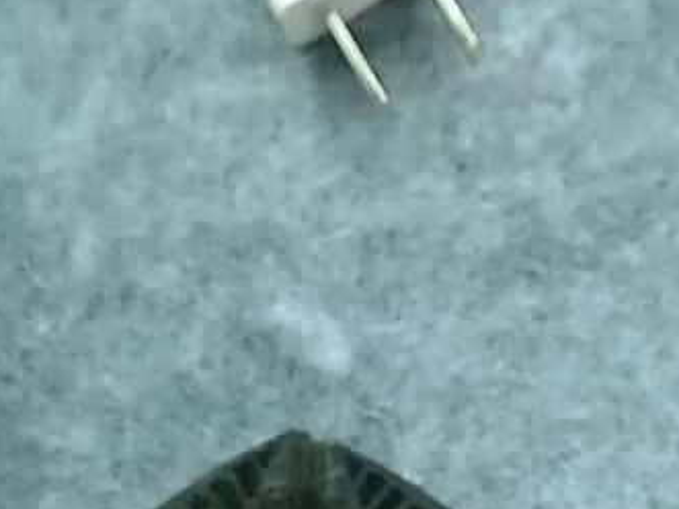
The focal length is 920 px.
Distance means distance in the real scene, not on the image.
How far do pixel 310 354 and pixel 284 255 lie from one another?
0.01 meters

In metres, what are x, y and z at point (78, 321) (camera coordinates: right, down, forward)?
(-0.034, 0.009, 0.124)

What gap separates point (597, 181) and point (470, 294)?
0.071 feet

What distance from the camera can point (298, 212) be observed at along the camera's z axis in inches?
4.76

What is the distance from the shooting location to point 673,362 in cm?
11.6

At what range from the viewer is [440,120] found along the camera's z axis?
0.12m

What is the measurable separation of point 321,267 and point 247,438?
0.02 meters

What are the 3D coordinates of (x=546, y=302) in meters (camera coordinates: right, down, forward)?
(0.027, 0.006, 0.117)

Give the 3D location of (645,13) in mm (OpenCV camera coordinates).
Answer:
(38, -30, 116)

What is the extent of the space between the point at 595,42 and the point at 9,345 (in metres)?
0.09

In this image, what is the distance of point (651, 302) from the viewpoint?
0.12m

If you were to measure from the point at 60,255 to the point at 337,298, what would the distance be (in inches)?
1.47

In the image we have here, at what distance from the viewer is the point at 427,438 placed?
0.388 ft

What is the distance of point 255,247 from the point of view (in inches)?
4.78

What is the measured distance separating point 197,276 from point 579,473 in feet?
0.18

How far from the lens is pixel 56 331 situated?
0.12m

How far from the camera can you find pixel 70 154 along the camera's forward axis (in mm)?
125

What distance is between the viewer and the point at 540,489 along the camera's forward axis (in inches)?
4.59
